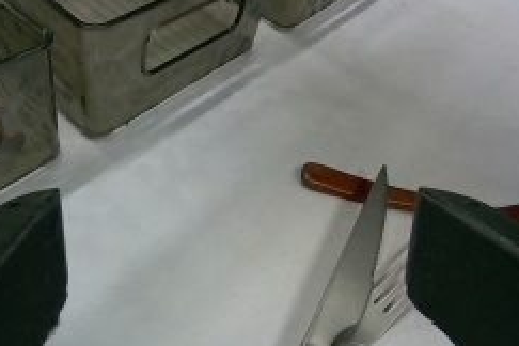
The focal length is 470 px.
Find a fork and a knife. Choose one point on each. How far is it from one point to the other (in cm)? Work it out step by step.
Fork: pixel (387, 300), depth ~ 23.3 cm
Knife: pixel (342, 302), depth ~ 21.5 cm
Difference in the image plane ~ 2.9 cm
Depth difference = 23.3 - 21.5 = 1.8 cm
Straight-line distance = sqrt(difference in the image plane**2 + depth difference**2) = sqrt(2.9**2 + 1.8**2) = 3.4 cm
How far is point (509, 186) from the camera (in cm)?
29.7
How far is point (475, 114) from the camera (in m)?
0.337
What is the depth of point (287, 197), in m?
0.264
